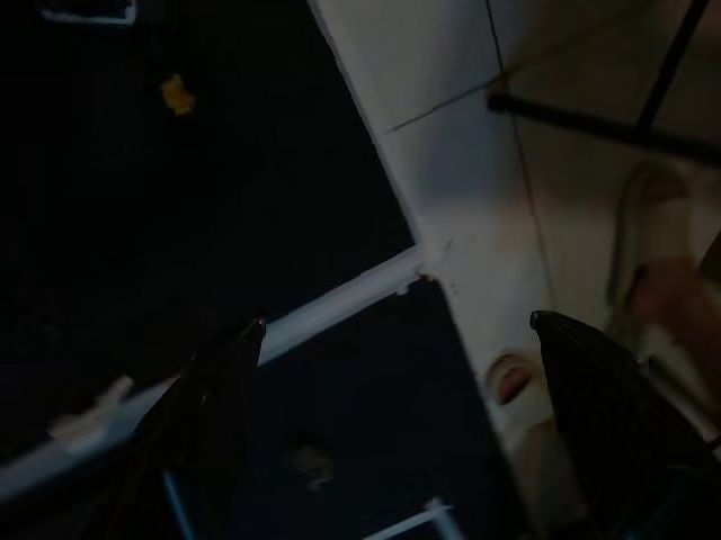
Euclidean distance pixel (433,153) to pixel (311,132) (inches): 6.3
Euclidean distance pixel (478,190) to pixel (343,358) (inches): 11.8
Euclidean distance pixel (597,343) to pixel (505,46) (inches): 22.2
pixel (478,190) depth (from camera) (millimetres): 620
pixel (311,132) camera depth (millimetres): 527
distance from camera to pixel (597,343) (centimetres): 9.1
